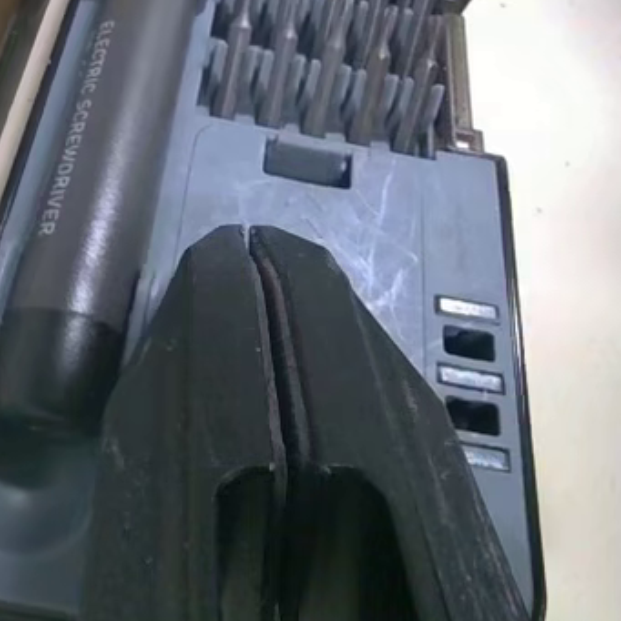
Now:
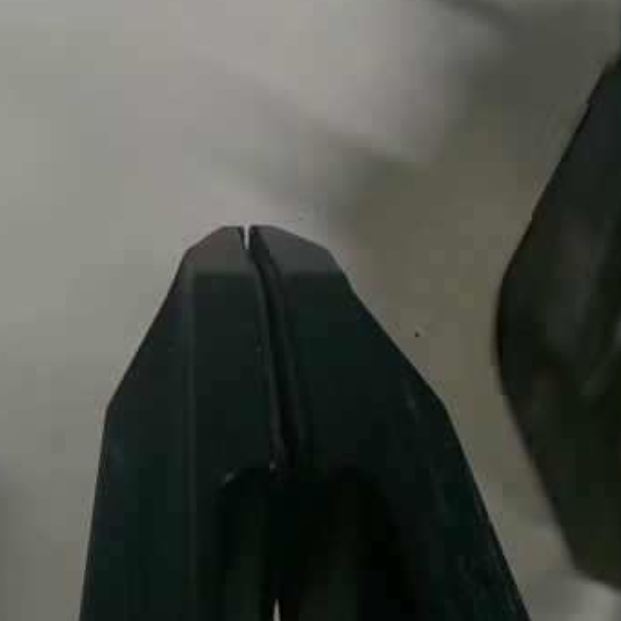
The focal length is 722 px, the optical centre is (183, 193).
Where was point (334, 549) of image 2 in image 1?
on the gripper
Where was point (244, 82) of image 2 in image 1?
out of view
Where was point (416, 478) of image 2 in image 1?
on the gripper
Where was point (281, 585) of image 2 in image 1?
on the gripper
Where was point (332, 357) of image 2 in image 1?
on the gripper
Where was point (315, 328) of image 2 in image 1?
on the gripper
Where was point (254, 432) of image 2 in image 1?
on the gripper
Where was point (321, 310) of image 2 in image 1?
on the gripper
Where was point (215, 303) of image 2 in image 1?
on the gripper
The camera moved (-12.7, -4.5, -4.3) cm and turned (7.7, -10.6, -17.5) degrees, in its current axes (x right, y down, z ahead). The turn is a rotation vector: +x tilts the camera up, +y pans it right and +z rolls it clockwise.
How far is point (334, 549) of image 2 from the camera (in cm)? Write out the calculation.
In image 1: it moves with the camera, so can't triangulate
Depth: about 5.9 cm
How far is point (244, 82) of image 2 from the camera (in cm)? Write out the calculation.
In image 1: out of view, so can't triangulate
Depth: about 20.8 cm
